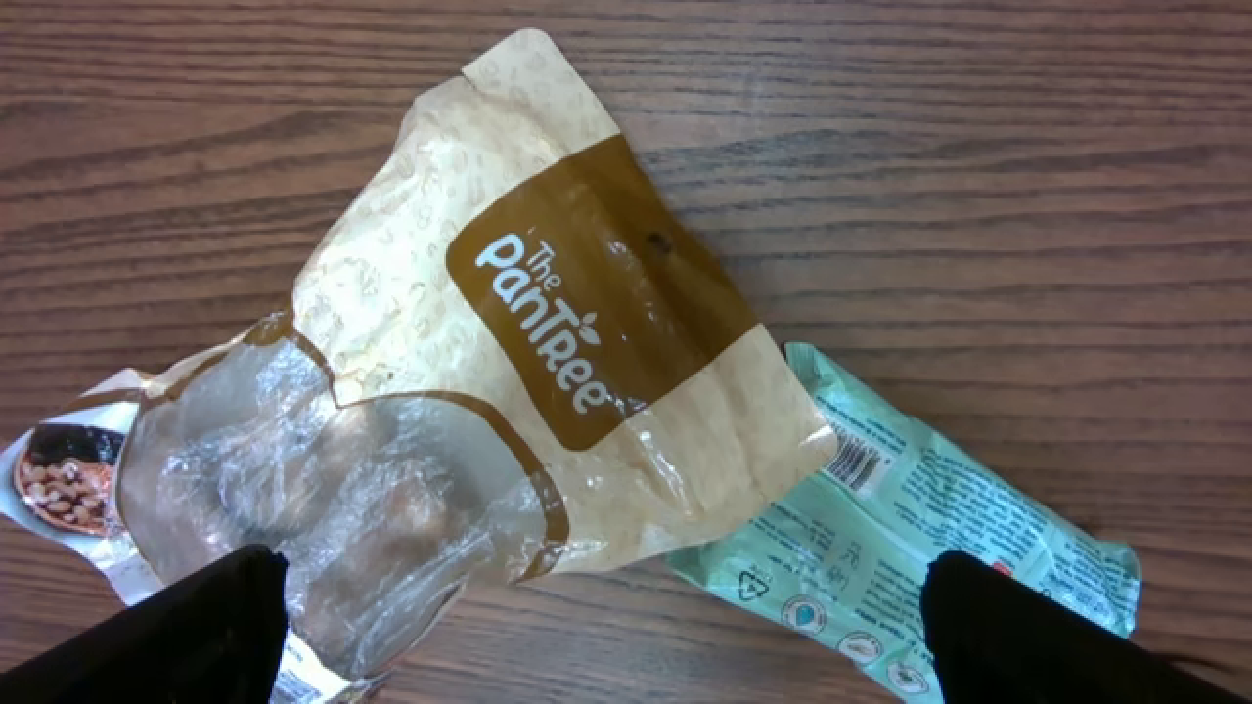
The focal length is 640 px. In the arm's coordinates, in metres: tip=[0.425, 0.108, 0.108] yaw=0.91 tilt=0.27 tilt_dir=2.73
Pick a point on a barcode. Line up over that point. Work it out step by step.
Barcode: pixel (848, 460)
Where the gripper would land: (640, 434)
Error right in the picture ≈ 0.058 m
Error up in the picture ≈ -0.012 m
Picture right, in the arm's axes = (cos(yaw), sin(yaw)) = (cos(0.91), sin(0.91)) = (0.614, 0.790)
Picture up, in the arm's axes = (-sin(yaw), cos(yaw)) = (-0.790, 0.614)
Move = error right × picture right + error up × picture up = 0.058 × (0.614, 0.790) + (-0.012) × (-0.790, 0.614) = (0.045, 0.038) m
Goal = tip + move = (0.425, 0.108) + (0.045, 0.038) = (0.470, 0.146) m
Distance to move = √(0.045² + 0.038²) = 0.059 m
Lined up already (within 0.02 m)? 0.059 ≥ 0.02, so no
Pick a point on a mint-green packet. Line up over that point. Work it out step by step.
Mint-green packet: pixel (939, 528)
Where the gripper would land: (640, 434)
Error right in the picture ≈ 0.085 m
Error up in the picture ≈ -0.030 m
Picture right, in the arm's axes = (cos(yaw), sin(yaw)) = (cos(0.91), sin(0.91)) = (0.614, 0.790)
Picture up, in the arm's axes = (-sin(yaw), cos(yaw)) = (-0.790, 0.614)
Move = error right × picture right + error up × picture up = 0.085 × (0.614, 0.790) + (-0.030) × (-0.790, 0.614) = (0.076, 0.049) m
Goal = tip + move = (0.425, 0.108) + (0.076, 0.049) = (0.501, 0.157) m
Distance to move = √(0.076² + 0.049²) = 0.090 m
Lined up already (within 0.02 m)? 0.090 ≥ 0.02, so no
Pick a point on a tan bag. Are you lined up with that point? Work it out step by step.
Tan bag: pixel (568, 333)
Where the gripper would land: (640, 434)
Error right in the picture ≈ -0.019 m
Error up in the picture ≈ 0.026 m
Picture right, in the arm's axes = (cos(yaw), sin(yaw)) = (cos(0.91), sin(0.91)) = (0.614, 0.790)
Picture up, in the arm's axes = (-sin(yaw), cos(yaw)) = (-0.790, 0.614)
Move = error right × picture right + error up × picture up = -0.019 × (0.614, 0.790) + 0.026 × (-0.790, 0.614) = (-0.032, 0.001) m
Goal = tip + move = (0.425, 0.108) + (-0.032, 0.001) = (0.393, 0.109) m
Distance to move = √((-0.032)² + 0.001²) = 0.032 m
Lined up (within 0.02 m)? 0.032 ≥ 0.02, so no
